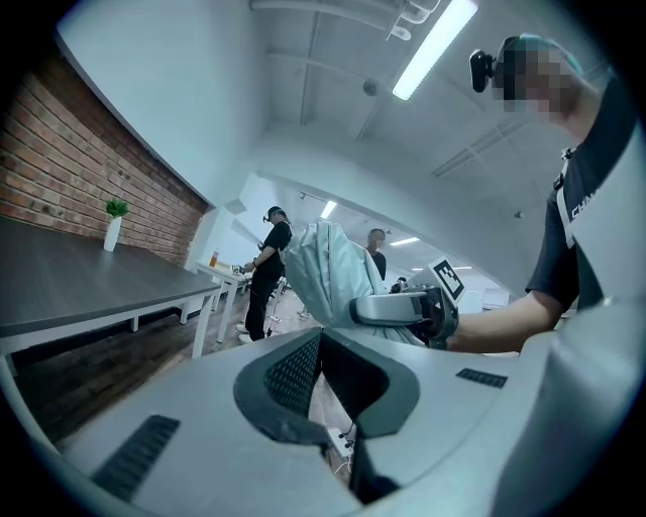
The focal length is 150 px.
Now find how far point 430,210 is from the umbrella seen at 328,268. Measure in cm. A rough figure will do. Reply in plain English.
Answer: Roughly 287cm in a straight line.
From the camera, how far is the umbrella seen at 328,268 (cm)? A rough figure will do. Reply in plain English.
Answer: Roughly 15cm.
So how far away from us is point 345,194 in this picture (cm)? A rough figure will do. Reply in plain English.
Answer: I'd estimate 199cm.
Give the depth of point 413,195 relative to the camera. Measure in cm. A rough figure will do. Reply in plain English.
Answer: It's 218cm away.
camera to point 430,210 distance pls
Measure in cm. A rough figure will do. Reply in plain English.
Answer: The camera is 222cm from point 430,210.
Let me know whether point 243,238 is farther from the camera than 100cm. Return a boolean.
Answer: True
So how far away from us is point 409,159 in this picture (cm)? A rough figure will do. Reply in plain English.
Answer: I'd say 223cm.
